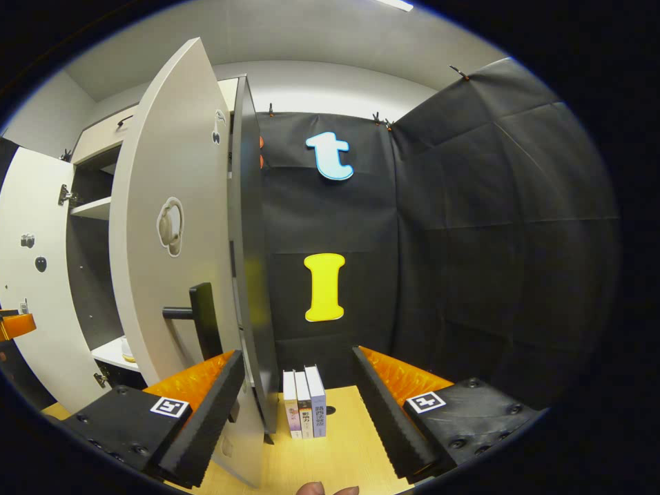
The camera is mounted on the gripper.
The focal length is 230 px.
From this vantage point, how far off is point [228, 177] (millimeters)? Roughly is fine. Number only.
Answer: 342
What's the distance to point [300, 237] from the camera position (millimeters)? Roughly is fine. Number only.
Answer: 905
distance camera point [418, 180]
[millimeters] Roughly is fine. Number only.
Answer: 899
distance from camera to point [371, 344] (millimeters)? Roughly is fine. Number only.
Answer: 995
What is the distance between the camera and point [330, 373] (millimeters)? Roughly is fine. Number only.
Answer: 930
